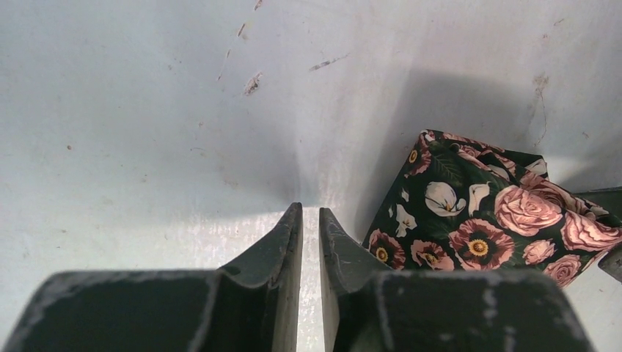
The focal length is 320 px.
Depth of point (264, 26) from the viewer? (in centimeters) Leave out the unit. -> 12.2
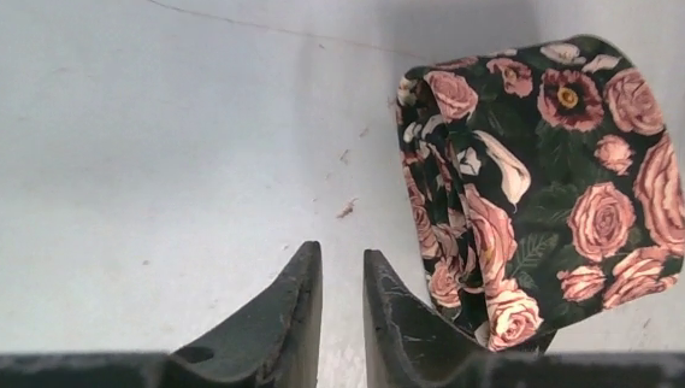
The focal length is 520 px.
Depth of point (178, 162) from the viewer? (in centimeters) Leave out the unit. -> 17.6
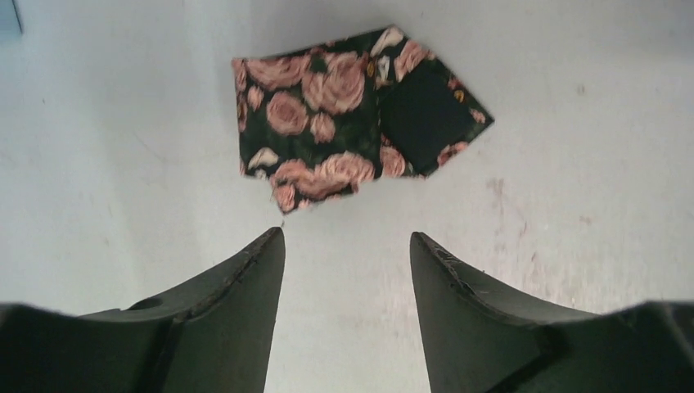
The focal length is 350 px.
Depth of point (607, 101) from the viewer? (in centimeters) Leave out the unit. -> 19.6
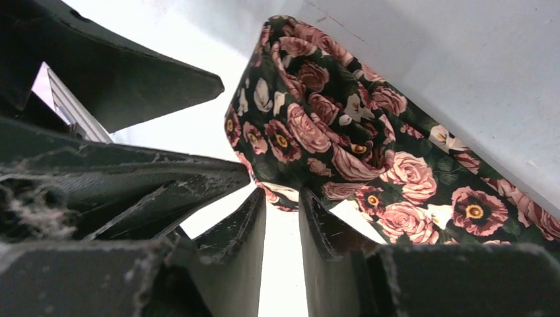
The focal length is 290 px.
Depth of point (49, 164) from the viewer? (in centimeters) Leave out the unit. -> 8.7
